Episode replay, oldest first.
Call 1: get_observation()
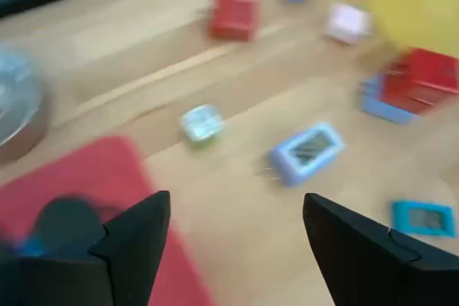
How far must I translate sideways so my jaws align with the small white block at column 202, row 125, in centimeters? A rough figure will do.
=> 2 centimeters to the left.
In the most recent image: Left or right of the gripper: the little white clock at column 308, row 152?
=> Right.
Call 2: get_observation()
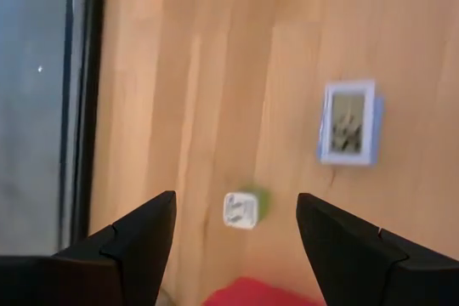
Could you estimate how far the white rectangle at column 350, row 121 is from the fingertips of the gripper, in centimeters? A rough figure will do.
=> 15 centimeters.
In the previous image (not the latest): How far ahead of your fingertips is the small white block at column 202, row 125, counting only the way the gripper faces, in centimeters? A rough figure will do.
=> 18 centimeters.
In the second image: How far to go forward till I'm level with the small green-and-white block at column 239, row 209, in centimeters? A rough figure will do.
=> 13 centimeters.
